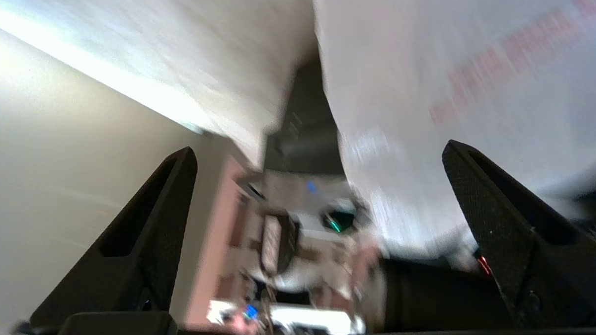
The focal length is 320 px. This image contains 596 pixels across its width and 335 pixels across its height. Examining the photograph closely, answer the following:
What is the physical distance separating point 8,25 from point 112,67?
0.566ft

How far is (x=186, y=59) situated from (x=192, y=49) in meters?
0.04

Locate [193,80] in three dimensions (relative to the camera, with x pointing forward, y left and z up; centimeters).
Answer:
(64.8, 21.3, 17.7)

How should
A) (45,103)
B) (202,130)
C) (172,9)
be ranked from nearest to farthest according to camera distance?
(172,9) < (45,103) < (202,130)

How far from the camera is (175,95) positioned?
724 mm

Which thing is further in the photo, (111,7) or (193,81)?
(193,81)

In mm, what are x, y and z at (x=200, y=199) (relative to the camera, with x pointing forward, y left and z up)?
(913, 281, -91)

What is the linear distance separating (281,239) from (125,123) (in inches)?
26.02

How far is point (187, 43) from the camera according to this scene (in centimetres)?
53.7

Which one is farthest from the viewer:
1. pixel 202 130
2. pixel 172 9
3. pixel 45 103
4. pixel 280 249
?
pixel 202 130

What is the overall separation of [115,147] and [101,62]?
0.20m

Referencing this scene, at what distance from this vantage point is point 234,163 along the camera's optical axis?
970 millimetres

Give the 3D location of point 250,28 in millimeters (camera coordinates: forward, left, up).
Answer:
(476, 72, 207)

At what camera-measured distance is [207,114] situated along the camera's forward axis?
0.79 metres

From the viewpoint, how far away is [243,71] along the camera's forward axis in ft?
1.93

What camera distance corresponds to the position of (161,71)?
638mm

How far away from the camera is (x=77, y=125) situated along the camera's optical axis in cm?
68.1

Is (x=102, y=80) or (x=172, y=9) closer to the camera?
(x=172, y=9)

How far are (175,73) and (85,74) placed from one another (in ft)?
0.74

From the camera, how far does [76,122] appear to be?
26.79 inches

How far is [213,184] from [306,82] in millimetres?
576

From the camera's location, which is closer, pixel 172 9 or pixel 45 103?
pixel 172 9

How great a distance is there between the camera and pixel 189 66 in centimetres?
60.3
